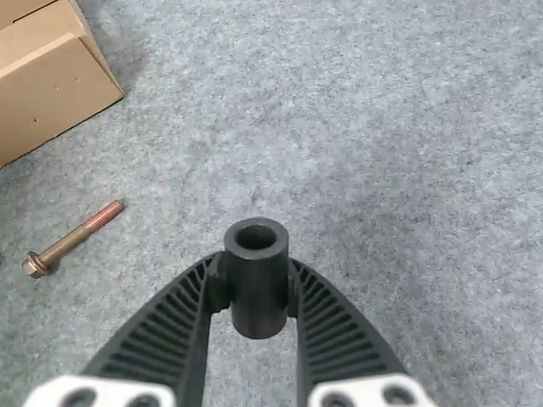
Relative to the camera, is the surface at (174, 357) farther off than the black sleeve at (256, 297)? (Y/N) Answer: N
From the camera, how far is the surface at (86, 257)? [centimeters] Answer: 27.1 centimeters
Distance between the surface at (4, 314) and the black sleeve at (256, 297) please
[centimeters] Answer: 23.5 centimeters
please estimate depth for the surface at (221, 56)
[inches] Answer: 13.3 inches
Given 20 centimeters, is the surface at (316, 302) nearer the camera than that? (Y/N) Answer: Y
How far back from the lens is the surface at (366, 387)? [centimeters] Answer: 7.4 centimeters
